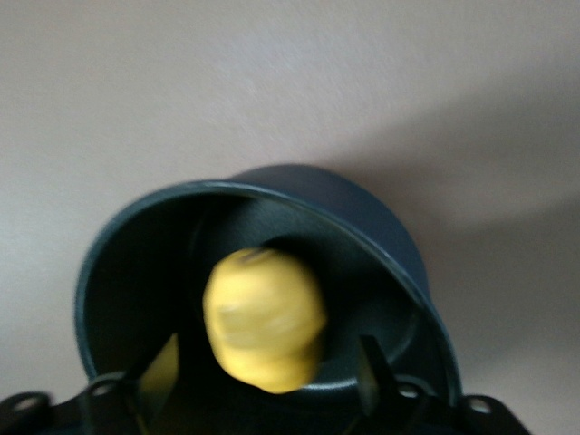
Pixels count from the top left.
Q1. At what distance from the camera does the potato at pixel <265, 319> appear, in inches?
A1. About 6.4 inches.

Q2. Give an estimate of the distance between the pot at pixel <400, 263> and the potato at pixel <265, 319>. (Unit: inches)
A2. I'd say 3.0 inches.

Q3. The potato at pixel <265, 319> — how wide is it in reality, in inches?
A3. It measures about 2.4 inches.

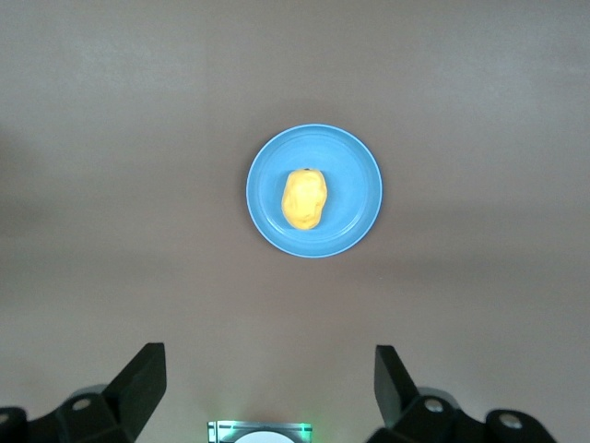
Q4. At what distance from the camera does the potato at pixel <304, 198> appear, in inches?
A4. About 19.9 inches.

Q5. Give an estimate of the distance between the potato at pixel <304, 198> and the plate at pixel <355, 198>. (Unit: inches)
A5. I'd say 3.4 inches.

